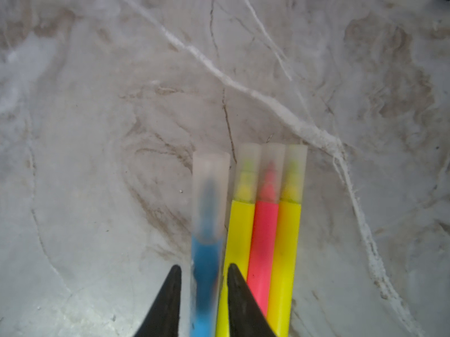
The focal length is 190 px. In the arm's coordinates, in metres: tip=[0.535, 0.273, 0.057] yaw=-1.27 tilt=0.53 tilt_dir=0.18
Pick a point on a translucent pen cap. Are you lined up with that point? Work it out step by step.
Translucent pen cap: pixel (265, 187)
Going straight down, the gripper lands at: (202, 273)
Offset right in the picture: about 0.043 m
Offset up in the picture: about 0.039 m
Picture right, in the arm's axes = (cos(yaw), sin(yaw)) = (cos(-1.27), sin(-1.27)) = (0.296, -0.955)
Picture up, in the arm's axes = (-sin(yaw), cos(yaw)) = (0.955, 0.296)
Move = offset right * picture right + offset up * picture up = 0.043 * (0.296, -0.955) + 0.039 * (0.955, 0.296) = (0.050, -0.030) m
Goal = tip + move = (0.535, 0.273) + (0.050, -0.030) = (0.585, 0.243) m
Length of the move = sqrt(0.050^2 + (-0.030)^2) = 0.058 m
Lined up (within 0.02 m)? 0.058 >= 0.02, so no
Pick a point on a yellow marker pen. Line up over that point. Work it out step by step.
Yellow marker pen: pixel (280, 291)
Going straight down, the gripper lands at: (202, 273)
Offset right in the picture: about 0.051 m
Offset up in the picture: about -0.022 m
Picture right, in the arm's axes = (cos(yaw), sin(yaw)) = (cos(-1.27), sin(-1.27)) = (0.296, -0.955)
Picture up, in the arm's axes = (-sin(yaw), cos(yaw)) = (0.955, 0.296)
Move = offset right * picture right + offset up * picture up = 0.051 * (0.296, -0.955) + (-0.022) * (0.955, 0.296) = (-0.006, -0.055) m
Goal = tip + move = (0.535, 0.273) + (-0.006, -0.055) = (0.529, 0.218) m
Length of the move = sqrt((-0.006)^2 + (-0.055)^2) = 0.055 m
Lined up to begin with (within 0.02 m)? 0.055 >= 0.02, so no
